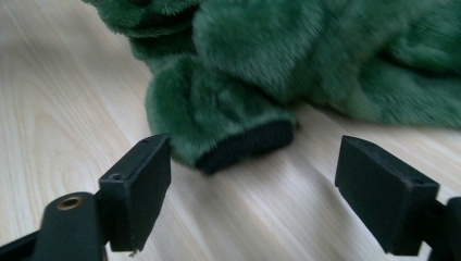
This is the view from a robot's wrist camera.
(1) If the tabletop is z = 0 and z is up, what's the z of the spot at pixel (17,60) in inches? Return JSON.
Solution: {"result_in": 0.0}
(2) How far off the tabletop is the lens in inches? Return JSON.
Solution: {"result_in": 4.5}
